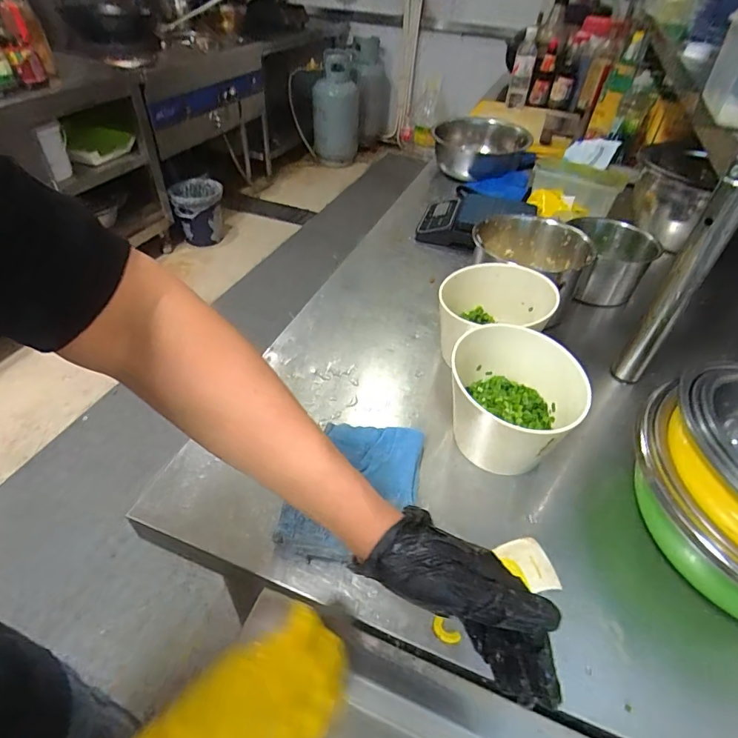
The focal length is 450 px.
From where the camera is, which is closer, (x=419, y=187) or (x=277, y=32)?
(x=419, y=187)

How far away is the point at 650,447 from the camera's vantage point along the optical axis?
0.458 metres

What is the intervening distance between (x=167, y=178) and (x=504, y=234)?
1.925 meters

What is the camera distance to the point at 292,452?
0.937 ft

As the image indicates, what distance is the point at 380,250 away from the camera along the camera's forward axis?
0.866 meters

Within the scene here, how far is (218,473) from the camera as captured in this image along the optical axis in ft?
1.607

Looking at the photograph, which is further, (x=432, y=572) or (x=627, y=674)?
(x=627, y=674)

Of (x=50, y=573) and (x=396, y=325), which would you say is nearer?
(x=396, y=325)

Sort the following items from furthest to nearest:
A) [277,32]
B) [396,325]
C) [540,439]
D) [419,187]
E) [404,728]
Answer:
[277,32] > [419,187] > [396,325] > [540,439] > [404,728]

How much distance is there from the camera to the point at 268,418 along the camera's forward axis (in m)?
0.283

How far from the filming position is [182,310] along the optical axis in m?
0.265

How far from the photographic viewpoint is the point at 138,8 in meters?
1.875

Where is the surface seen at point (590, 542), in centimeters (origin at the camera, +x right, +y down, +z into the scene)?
(22.1, 17.3, 45.1)

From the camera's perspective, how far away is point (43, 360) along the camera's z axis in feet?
4.831

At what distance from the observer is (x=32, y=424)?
1.453 metres

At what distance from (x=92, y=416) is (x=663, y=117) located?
5.984ft

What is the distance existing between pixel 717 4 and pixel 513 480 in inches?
51.27

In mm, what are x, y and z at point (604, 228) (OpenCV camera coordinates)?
(413, -246, 790)

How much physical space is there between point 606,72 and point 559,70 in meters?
0.330

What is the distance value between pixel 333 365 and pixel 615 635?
0.416 m

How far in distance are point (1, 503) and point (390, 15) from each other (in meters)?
2.664

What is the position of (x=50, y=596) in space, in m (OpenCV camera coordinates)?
(-0.791, 0.563, 1.119)

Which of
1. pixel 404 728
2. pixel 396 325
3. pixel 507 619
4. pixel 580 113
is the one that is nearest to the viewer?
pixel 507 619
